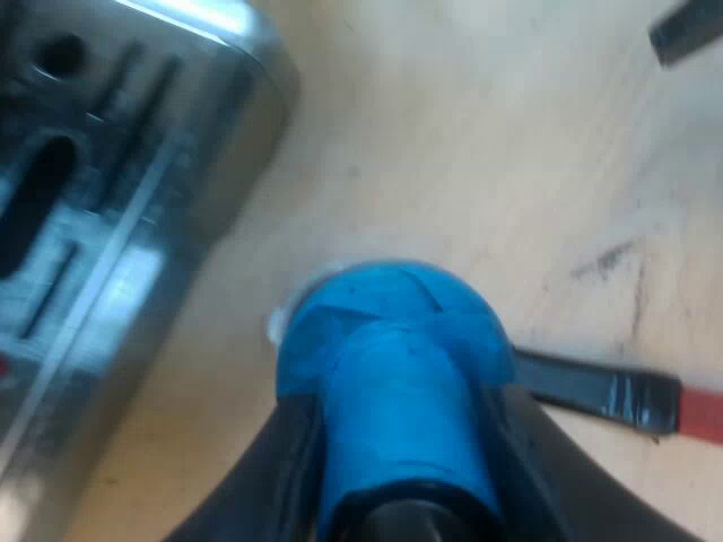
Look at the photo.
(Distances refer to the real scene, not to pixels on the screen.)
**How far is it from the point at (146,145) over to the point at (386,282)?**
Around 15.6 cm.

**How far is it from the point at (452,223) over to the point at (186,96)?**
Around 12.5 cm.

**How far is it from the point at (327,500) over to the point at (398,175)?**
Around 23.8 cm.

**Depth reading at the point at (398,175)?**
31.1 cm or so.

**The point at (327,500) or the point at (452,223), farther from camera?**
That's the point at (452,223).

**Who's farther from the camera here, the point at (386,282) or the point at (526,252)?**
That's the point at (526,252).

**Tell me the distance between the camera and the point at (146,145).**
I'd say 25.2 cm.

